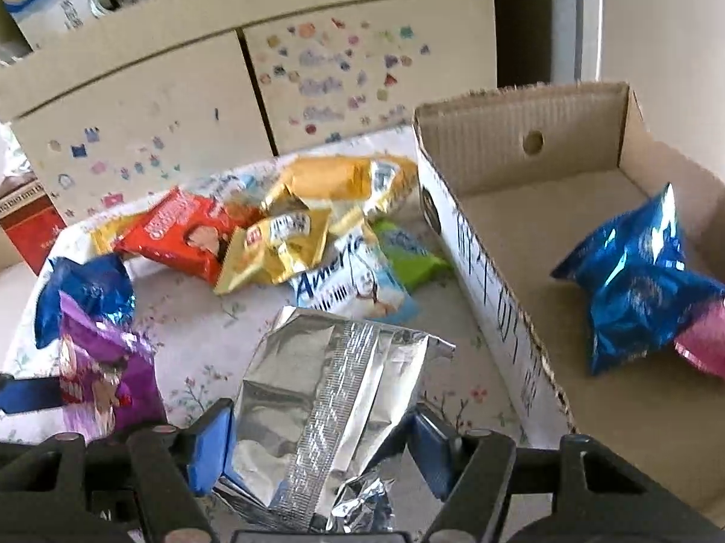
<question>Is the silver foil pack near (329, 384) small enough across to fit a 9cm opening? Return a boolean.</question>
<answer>true</answer>
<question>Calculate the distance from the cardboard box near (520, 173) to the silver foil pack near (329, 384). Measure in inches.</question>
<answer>10.3</answer>
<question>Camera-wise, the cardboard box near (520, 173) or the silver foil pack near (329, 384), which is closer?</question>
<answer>silver foil pack</answer>
